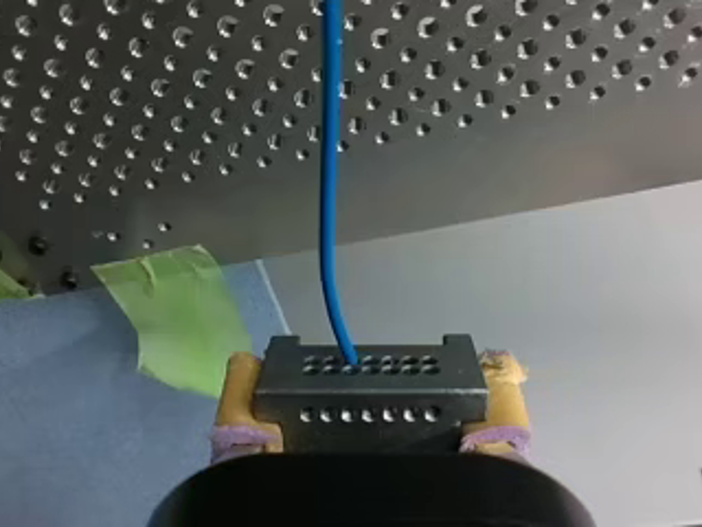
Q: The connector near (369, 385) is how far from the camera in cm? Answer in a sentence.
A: The estimated depth of the connector near (369, 385) from the camera is 11.5 centimeters.
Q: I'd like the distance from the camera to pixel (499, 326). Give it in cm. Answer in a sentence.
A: The range from the camera to pixel (499, 326) is 45.4 centimeters.
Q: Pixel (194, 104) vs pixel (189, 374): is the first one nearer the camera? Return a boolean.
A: True
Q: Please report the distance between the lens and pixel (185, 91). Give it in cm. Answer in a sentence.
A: The photo places pixel (185, 91) at a depth of 30.1 centimeters.
